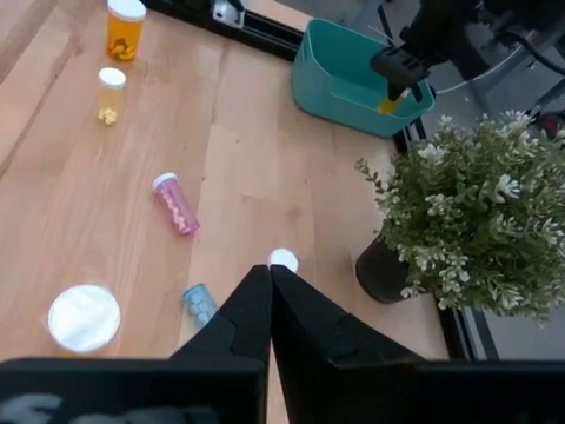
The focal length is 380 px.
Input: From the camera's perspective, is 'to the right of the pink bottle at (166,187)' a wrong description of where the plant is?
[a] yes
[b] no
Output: b
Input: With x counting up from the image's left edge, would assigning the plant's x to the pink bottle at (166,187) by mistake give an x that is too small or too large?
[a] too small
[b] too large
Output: b
